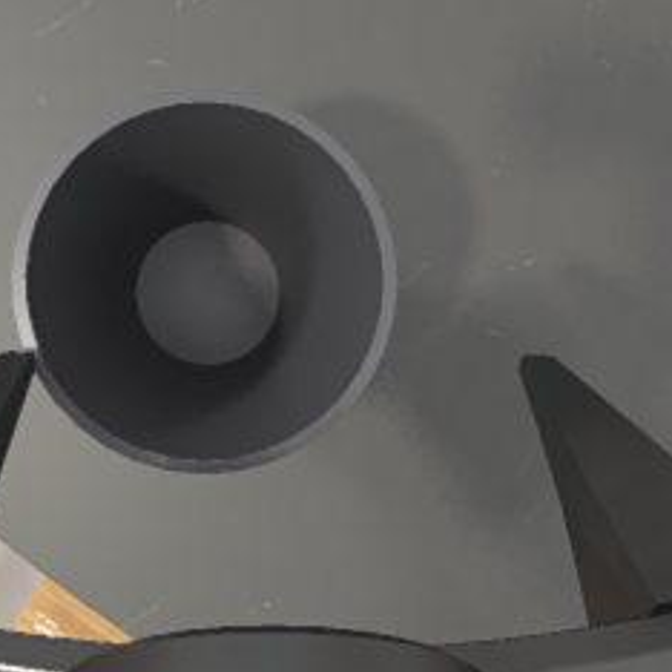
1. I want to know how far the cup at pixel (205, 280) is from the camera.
249 mm
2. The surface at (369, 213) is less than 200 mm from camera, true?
yes
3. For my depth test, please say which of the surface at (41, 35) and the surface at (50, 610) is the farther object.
the surface at (50, 610)
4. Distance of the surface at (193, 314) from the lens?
249 mm
